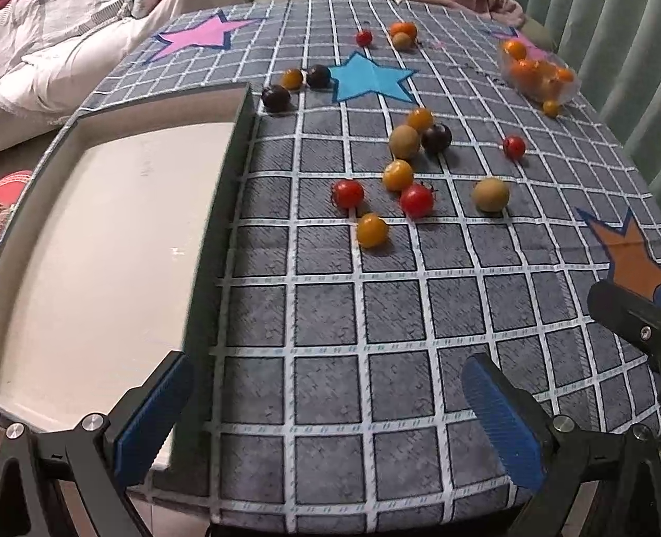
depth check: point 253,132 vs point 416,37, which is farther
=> Point 416,37
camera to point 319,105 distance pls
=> About 0.273 m
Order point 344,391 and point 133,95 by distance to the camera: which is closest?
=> Point 344,391
